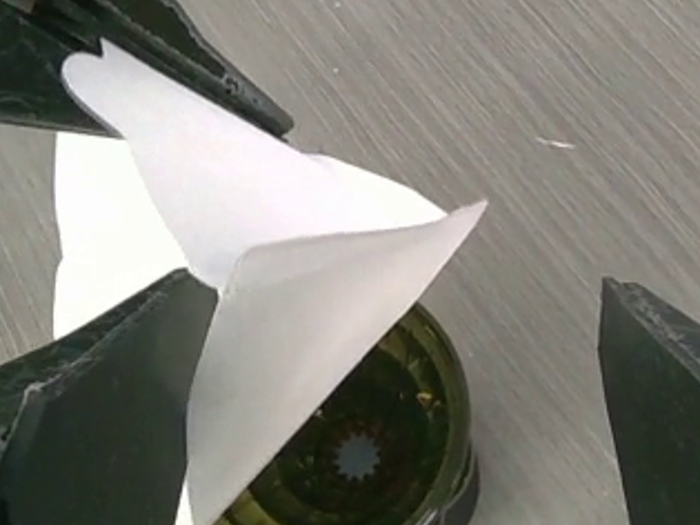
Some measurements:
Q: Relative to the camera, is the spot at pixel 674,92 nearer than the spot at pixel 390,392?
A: No
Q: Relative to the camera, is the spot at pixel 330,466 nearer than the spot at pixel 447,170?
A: Yes
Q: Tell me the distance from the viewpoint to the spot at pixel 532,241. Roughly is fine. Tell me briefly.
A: The spot at pixel 532,241 sits 525mm from the camera.
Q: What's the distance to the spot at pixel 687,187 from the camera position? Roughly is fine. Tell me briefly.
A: The spot at pixel 687,187 sits 517mm from the camera.
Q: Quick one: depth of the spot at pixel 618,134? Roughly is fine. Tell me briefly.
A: Relative to the camera, the spot at pixel 618,134 sits at a depth of 538mm.
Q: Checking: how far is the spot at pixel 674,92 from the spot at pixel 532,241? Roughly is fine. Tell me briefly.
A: The distance separating the spot at pixel 674,92 and the spot at pixel 532,241 is roughly 138mm.
